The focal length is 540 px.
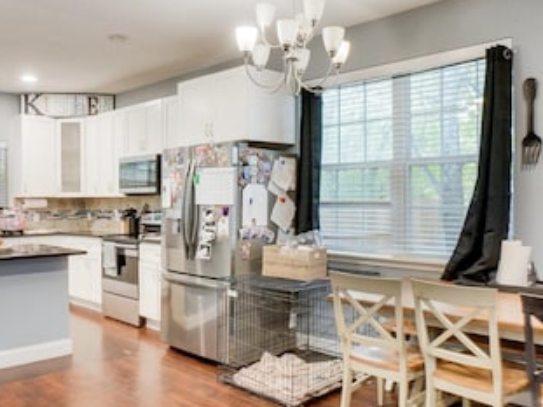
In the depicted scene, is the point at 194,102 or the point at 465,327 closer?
the point at 465,327

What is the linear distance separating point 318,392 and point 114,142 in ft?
12.8

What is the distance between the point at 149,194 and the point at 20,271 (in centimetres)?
208

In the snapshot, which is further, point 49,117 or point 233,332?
point 49,117

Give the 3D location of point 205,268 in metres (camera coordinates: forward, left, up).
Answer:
(4.39, 0.55, -0.53)

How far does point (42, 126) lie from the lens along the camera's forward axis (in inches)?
259

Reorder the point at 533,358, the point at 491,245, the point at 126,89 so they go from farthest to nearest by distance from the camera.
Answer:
1. the point at 126,89
2. the point at 491,245
3. the point at 533,358

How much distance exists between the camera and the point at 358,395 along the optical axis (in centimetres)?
362

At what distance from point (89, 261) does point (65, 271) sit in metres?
1.79

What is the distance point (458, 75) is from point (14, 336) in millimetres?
3799

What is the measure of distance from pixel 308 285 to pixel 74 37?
2865mm

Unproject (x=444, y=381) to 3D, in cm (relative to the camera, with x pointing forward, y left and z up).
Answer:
(275, -86, -89)

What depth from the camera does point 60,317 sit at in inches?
171

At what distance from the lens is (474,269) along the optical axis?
3455 millimetres

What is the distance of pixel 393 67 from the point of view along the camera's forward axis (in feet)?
13.3

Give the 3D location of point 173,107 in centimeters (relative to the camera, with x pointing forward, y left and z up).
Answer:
(507, 94, 91)

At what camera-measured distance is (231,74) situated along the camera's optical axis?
14.2 ft

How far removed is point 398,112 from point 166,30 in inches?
77.6

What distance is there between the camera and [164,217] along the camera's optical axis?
4.78 metres

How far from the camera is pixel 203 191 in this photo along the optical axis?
4420mm

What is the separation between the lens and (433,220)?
3.88 m

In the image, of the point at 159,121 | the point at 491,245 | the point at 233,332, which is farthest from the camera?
the point at 159,121

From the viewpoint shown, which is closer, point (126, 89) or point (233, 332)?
point (233, 332)
